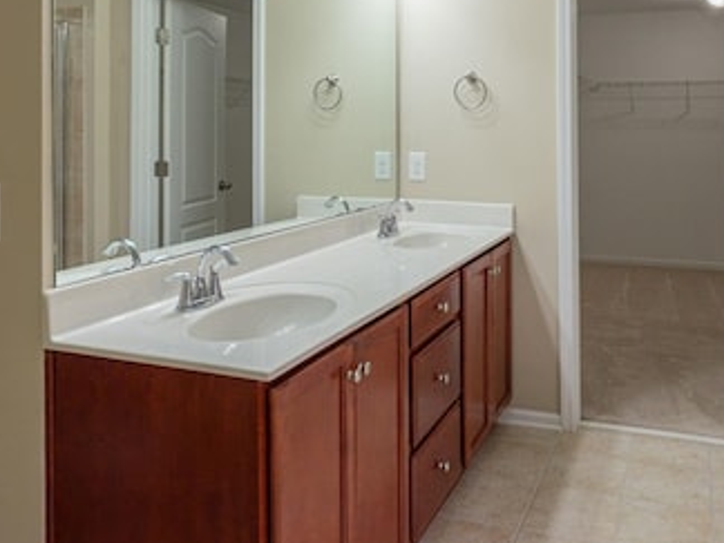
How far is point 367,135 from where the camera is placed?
279cm

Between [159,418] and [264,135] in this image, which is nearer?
[159,418]

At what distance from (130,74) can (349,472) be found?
1.14 meters

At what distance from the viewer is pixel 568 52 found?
2.58 meters

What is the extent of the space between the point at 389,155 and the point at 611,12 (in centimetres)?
375

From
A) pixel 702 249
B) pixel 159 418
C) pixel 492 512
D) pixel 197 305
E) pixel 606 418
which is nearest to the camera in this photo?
pixel 159 418

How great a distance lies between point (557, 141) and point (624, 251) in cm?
369

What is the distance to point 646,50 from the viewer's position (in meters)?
5.42

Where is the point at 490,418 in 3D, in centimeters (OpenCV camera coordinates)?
(53, 58, 261)

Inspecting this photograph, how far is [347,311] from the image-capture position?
1.62 metres

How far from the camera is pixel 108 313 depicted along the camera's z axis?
163 centimetres

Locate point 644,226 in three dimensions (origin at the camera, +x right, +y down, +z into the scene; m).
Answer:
(2.68, -0.42, 5.77)

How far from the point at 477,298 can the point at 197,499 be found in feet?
4.25

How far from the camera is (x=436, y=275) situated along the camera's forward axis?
6.55ft

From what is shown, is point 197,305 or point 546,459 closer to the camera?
point 197,305

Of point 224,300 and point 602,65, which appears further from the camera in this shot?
point 602,65

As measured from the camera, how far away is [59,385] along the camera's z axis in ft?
4.97

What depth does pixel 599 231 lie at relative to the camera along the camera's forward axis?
5.97 m

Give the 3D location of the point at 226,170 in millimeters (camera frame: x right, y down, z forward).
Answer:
(-416, -331, 2142)

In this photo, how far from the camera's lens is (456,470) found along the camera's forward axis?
90.1 inches

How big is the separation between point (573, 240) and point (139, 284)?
1.78m

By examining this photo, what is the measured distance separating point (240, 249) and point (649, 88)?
15.9 feet

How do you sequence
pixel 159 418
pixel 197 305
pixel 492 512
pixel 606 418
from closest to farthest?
pixel 159 418 < pixel 197 305 < pixel 492 512 < pixel 606 418
